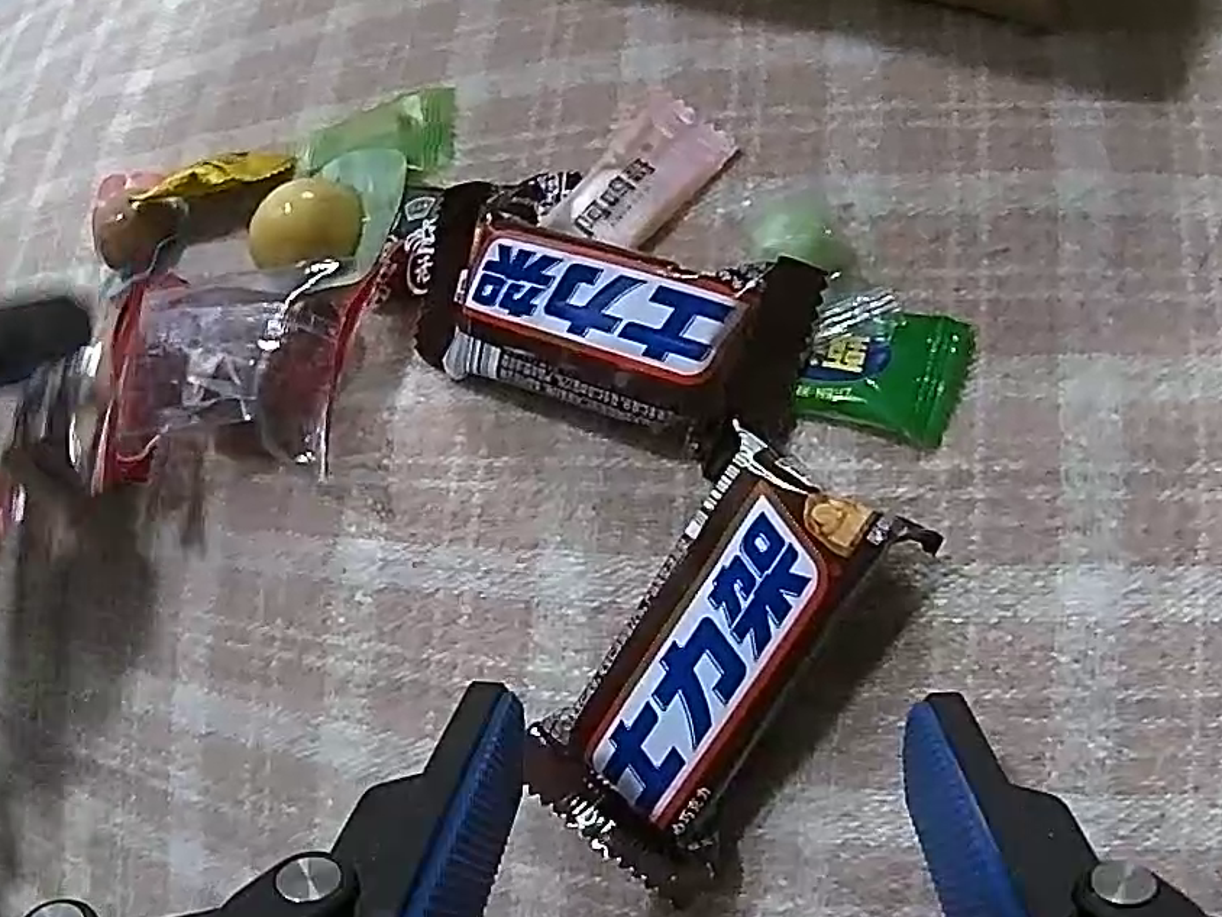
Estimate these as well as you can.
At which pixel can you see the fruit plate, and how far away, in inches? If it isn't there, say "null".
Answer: null
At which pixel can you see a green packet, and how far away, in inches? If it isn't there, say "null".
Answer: x=883, y=378, 6.1in
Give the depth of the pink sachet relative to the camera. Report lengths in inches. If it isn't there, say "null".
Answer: ~7.0in
